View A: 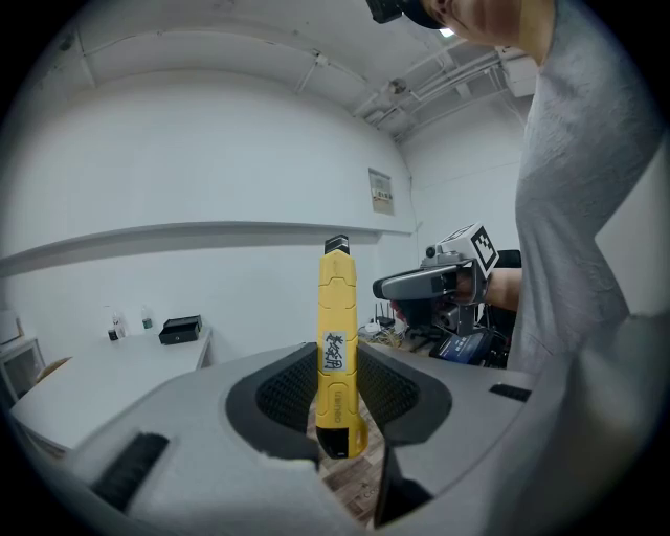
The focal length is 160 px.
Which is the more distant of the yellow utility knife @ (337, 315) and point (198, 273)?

Point (198, 273).

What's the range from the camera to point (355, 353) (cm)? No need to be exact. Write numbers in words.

Ten centimetres.

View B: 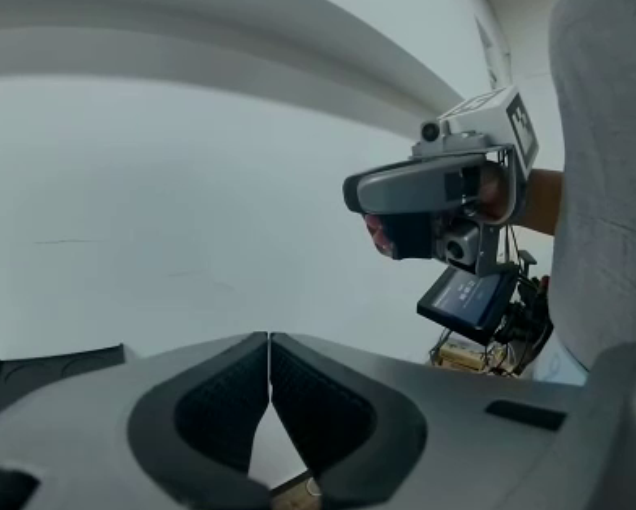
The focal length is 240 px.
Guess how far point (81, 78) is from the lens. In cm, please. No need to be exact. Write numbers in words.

Nineteen centimetres.

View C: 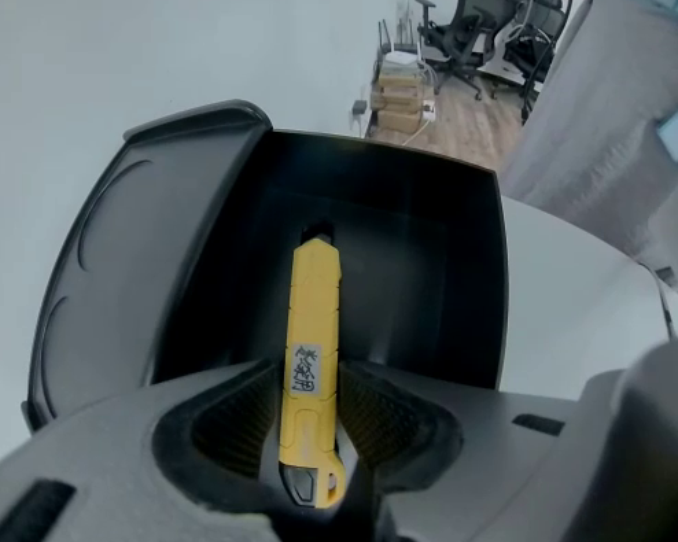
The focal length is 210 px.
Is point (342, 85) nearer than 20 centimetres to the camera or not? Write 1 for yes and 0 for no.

0

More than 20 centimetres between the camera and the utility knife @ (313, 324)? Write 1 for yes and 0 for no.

0

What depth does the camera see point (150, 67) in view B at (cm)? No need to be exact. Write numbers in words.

Twenty-six centimetres.

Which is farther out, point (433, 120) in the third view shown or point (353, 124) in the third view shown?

Point (433, 120) in the third view shown.

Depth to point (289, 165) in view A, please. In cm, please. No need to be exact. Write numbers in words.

One hundred eight centimetres.

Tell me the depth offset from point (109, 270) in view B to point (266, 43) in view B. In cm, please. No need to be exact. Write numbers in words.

Nine centimetres.

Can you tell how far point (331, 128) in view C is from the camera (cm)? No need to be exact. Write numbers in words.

Fifty-two centimetres.

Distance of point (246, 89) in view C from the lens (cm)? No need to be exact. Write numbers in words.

Twenty centimetres.

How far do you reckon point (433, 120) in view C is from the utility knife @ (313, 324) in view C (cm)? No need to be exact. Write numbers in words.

One hundred thirty-three centimetres.

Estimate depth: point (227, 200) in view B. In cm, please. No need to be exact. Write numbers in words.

Forty-one centimetres.

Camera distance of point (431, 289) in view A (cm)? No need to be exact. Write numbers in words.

Fifteen centimetres.

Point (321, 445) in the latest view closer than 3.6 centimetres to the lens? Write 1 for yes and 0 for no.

0

